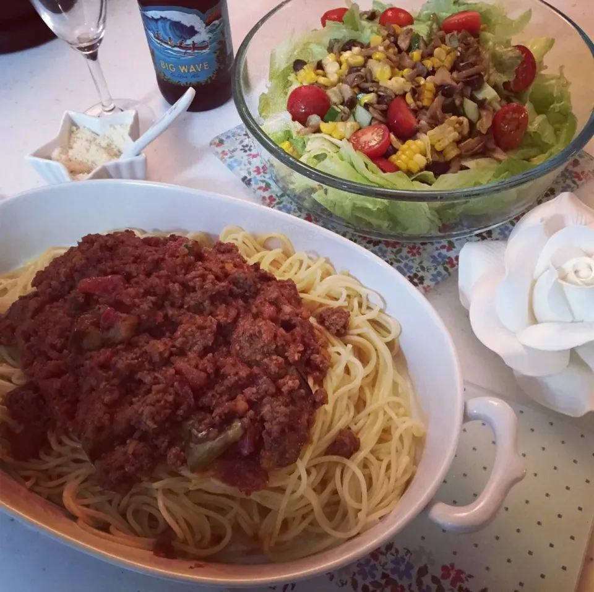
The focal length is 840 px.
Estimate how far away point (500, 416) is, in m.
0.439
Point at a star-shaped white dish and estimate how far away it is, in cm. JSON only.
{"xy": [101, 129], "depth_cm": 62.3}
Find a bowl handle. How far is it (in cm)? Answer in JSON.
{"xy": [499, 473], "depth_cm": 42.7}
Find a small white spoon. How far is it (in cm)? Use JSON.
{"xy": [159, 125], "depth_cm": 59.8}
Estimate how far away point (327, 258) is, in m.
0.541
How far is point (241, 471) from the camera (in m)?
0.471
